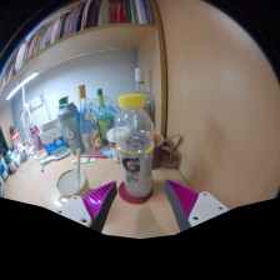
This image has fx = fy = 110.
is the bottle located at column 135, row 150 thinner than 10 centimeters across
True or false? True.
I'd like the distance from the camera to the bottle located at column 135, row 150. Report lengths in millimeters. 173
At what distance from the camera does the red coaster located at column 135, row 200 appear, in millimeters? 251
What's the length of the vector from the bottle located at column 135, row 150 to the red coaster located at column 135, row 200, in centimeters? 16.1
